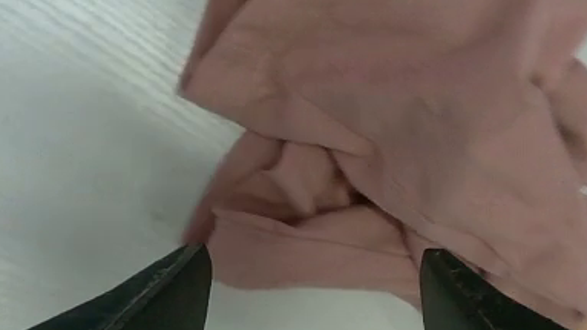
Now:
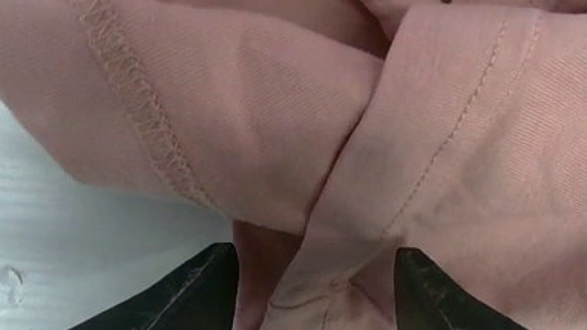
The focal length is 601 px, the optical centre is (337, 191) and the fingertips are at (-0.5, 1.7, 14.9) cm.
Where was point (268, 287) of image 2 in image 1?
[218, 29]
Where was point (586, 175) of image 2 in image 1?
[441, 10]
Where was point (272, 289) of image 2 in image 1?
[219, 31]
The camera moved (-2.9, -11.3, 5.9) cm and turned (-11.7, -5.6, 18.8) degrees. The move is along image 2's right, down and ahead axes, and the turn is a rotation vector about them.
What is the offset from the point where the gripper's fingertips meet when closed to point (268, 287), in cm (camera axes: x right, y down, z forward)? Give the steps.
In image 1: (218, 29)
Lens distortion: small
With the camera's turn undone = (218, 29) rotated by (11.7, 5.6, -18.8) degrees = (202, -64)
Parallax in y = -64 - 287 = -351 px
Pixels from centre = -64 - 191 = -255 px
Depth = (focal length * move down - pixels from centre * move ahead) / parallax = (601 * (-11.3) - (-255) * 5.9) / (-351) = (-6791.3 - (-1504.5)) / (-351) = -5286.8 / (-351) = 15.1 cm
Right of the camera = (x - centre x) * depth / focal length = (268 - 337) * 15.1 / 601 = -1.7 cm
Down from the camera = (y - centre y) * depth / focal length = (287 - 191) * 15.1 / 601 = 2.4 cm
From the fingertips = (right, down, depth) - fingertips = (-1.7, 2.4, 15.1) - (-0.5, 1.7, 14.9) = (-1.2, 0.7, 0.2) cm
Between the fingers? yes
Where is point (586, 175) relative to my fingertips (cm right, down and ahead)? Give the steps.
In image 1: (441, 10)
Lens distortion: small
With the camera's turn undone = (441, 10) rotated by (11.7, 5.6, -18.8) degrees = (421, -175)
Parallax in y = -175 - 175 = -350 px
Pixels from centre = -175 - 191 = -366 px
Depth = (focal length * move down - pixels from centre * move ahead) / parallax = (601 * (-11.3) - (-366) * 5.9) / (-350) = (-6791.3 - (-2159.4)) / (-350) = -4631.9 / (-350) = 13.2 cm
Right of the camera = (x - centre x) * depth / focal length = (586 - 337) * 13.2 / 601 = 5.5 cm
Down from the camera = (y - centre y) * depth / focal length = (175 - 191) * 13.2 / 601 = -0.4 cm
From the fingertips = (right, down, depth) - fingertips = (5.5, -0.4, 13.2) - (-0.5, 1.7, 14.9) = (6.0, -2.1, -1.7) cm
Between the fingers? no
